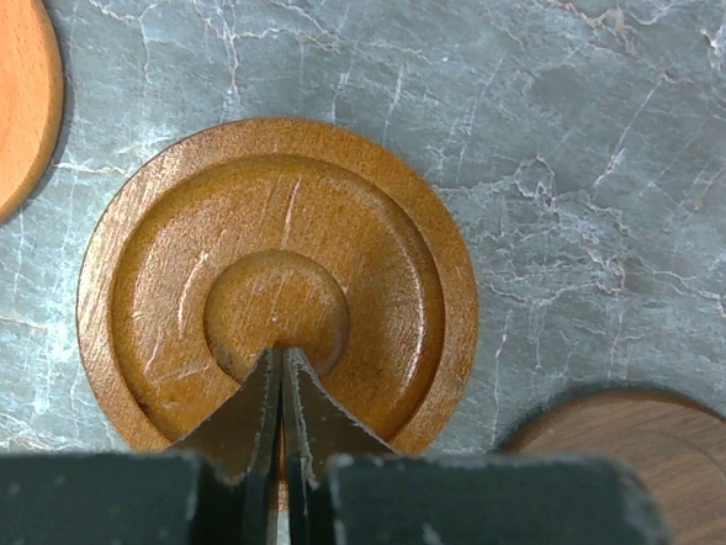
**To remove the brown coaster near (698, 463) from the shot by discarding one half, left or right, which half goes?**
right

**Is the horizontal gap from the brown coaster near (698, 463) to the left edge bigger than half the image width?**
yes

